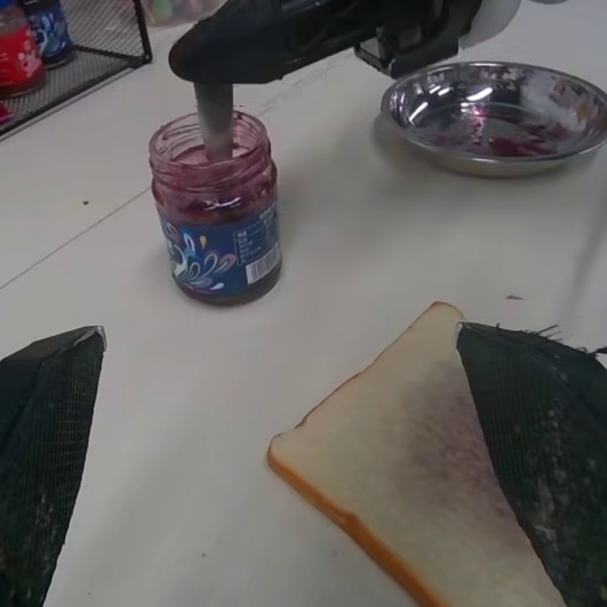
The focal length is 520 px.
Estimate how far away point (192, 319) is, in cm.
25.2
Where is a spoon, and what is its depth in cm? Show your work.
Pixel: (212, 120)
Edges: (199, 119), (232, 119)
Size in pixels = 232 - 199 = 33 px
Actual size ≈ 1.4 cm
Depth = focal length * actual size / size in pixels = 520 * 1.4 / 33 = 22.1 cm
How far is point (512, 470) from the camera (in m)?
0.082
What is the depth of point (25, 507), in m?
0.065
